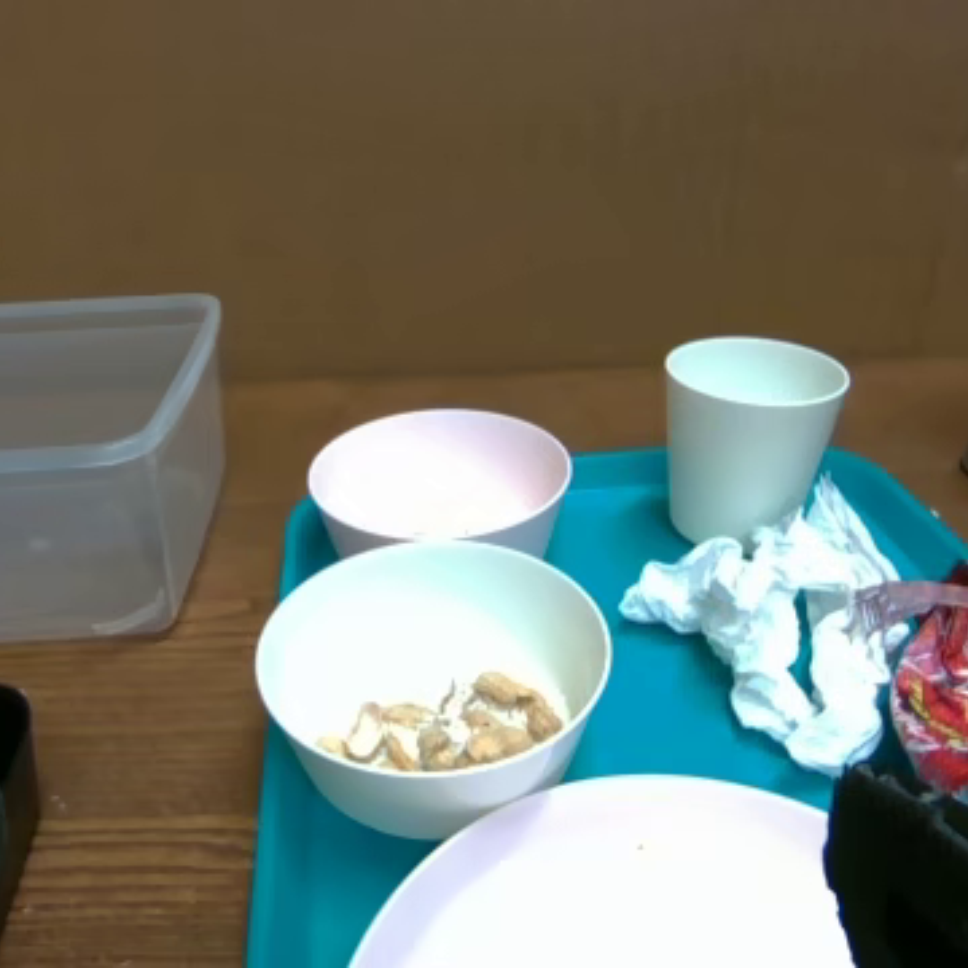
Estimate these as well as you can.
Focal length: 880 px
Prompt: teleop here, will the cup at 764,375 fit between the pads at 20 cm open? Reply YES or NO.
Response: YES

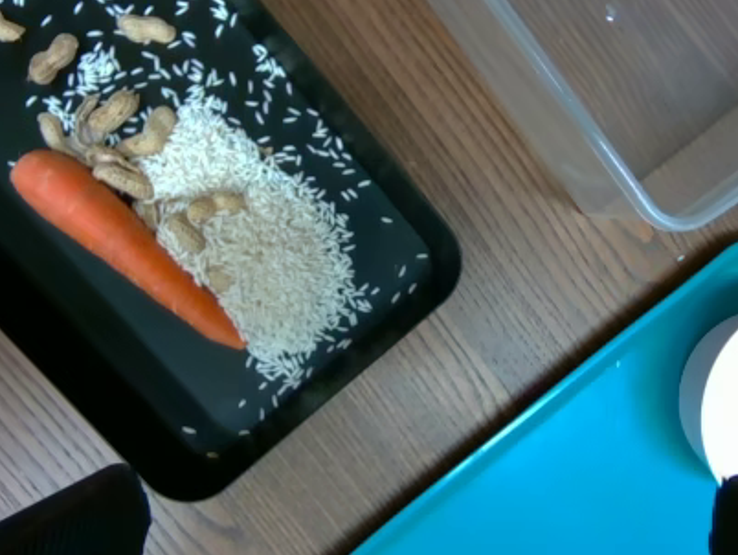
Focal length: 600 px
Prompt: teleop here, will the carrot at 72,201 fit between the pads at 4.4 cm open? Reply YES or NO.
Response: YES

